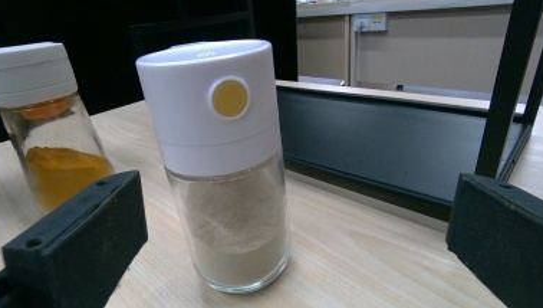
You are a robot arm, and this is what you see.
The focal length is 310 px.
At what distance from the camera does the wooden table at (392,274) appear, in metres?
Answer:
0.183 metres.
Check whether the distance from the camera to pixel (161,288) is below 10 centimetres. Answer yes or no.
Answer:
No.
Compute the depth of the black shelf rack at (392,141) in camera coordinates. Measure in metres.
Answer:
0.334 metres.
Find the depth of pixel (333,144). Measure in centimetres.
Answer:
33.8 centimetres.
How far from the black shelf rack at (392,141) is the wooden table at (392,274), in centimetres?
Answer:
18.2 centimetres.
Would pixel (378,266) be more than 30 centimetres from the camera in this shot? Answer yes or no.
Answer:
No.
